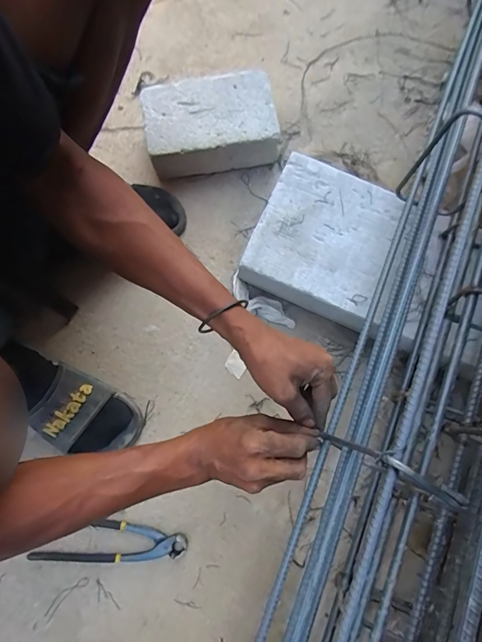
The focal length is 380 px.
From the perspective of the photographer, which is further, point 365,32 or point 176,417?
point 365,32

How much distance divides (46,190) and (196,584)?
0.519 m

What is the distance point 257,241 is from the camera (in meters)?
0.528

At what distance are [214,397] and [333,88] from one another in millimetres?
563

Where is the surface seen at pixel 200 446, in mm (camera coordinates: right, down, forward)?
(-41, 129, 384)

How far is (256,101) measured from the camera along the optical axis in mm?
568

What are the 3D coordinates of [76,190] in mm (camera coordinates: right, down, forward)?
(-149, -118, 341)

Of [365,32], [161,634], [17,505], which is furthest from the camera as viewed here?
[365,32]

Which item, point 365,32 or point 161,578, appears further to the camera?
point 365,32

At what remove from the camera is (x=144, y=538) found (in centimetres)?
51.5

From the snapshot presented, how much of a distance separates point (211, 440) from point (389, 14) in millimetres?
794

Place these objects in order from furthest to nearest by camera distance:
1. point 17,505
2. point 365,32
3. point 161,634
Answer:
point 365,32 > point 161,634 > point 17,505

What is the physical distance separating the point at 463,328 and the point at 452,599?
23.8 centimetres

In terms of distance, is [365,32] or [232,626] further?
[365,32]

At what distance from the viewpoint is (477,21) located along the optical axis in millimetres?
451

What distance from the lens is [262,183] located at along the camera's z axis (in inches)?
24.57

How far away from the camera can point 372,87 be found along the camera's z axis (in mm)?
653

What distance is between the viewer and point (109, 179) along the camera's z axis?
0.352 meters

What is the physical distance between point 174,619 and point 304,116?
78.8 centimetres

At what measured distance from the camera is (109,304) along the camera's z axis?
58.6 centimetres

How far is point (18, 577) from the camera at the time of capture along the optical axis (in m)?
0.508

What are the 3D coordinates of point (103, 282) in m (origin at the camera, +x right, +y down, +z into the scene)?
(-0.215, -0.060, 0.588)

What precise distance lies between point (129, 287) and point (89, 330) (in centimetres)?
8.9
